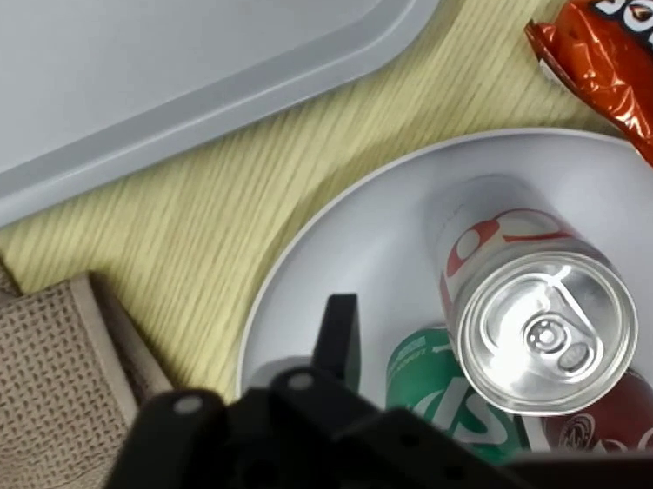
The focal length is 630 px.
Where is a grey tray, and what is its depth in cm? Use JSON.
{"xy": [59, 56], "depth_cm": 25.6}
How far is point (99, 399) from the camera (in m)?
0.276
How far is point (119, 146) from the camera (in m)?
0.256
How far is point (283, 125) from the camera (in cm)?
27.1
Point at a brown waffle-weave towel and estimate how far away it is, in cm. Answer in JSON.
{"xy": [1, 378], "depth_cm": 26.3}
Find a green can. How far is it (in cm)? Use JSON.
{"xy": [429, 388], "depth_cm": 24.5}
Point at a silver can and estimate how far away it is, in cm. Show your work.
Location: (534, 295)
Opposite edges: (445, 316), (614, 270)
Apparent size = √((614 - 445)² + (316 - 270)²) = 175 px
True size ≈ 5.2 cm
Depth = focal length × true size / apparent size = 630 × 5.2 / 175 = 18.7 cm
